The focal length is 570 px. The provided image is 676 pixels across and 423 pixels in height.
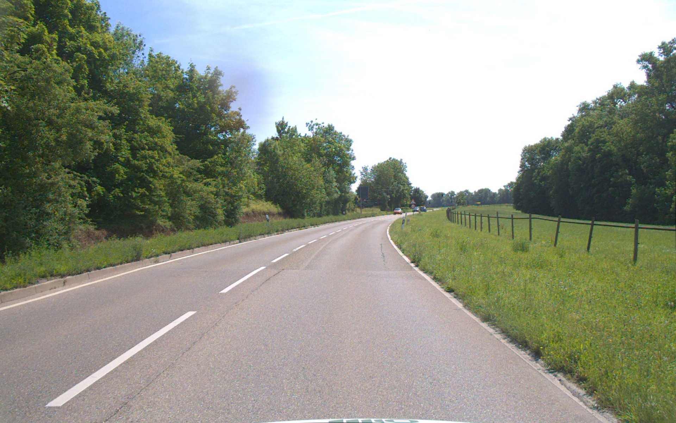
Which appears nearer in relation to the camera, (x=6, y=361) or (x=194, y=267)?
(x=6, y=361)

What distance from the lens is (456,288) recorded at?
1072 cm

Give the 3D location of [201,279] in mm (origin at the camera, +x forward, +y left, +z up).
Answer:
(11916, 2975, -1428)

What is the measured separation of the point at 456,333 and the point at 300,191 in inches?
2186

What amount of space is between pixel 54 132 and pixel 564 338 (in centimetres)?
1536

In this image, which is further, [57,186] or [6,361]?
[57,186]

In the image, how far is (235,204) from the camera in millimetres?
38794

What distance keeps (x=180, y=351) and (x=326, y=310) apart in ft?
9.47

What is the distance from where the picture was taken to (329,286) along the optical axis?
10.9 meters

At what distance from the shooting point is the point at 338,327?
724 cm

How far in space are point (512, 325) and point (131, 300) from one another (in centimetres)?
601

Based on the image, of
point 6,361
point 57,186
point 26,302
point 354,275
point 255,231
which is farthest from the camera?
point 255,231

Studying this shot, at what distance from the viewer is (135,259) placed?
14950mm

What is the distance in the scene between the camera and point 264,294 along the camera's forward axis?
32.6ft

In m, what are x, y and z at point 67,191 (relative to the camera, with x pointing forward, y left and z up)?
(18.67, 9.06, 0.52)

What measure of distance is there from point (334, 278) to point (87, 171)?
52.7 feet

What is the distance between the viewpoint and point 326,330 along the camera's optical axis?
6.98 metres

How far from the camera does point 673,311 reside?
8.39 meters

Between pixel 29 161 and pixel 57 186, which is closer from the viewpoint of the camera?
pixel 29 161

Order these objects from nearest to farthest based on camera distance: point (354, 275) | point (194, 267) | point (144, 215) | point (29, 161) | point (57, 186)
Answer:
point (354, 275), point (194, 267), point (29, 161), point (57, 186), point (144, 215)

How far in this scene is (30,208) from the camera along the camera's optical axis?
55.9ft

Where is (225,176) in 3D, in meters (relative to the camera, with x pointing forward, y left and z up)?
(43.35, 8.99, 2.31)

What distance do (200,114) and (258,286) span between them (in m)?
31.1
